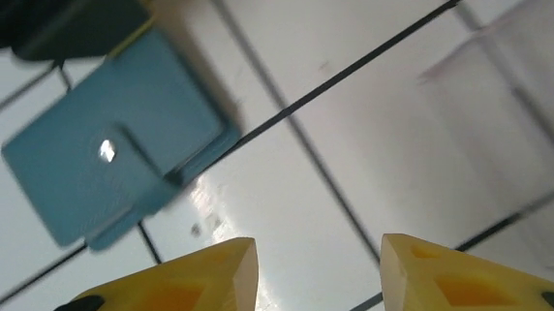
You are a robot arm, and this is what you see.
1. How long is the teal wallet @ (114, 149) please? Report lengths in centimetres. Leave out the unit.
11.0
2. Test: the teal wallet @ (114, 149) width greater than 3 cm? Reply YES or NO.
YES
